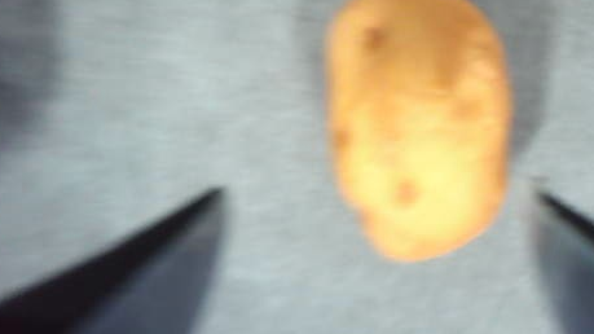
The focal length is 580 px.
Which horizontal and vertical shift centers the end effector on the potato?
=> right: 1.0 cm / up: 0.3 cm
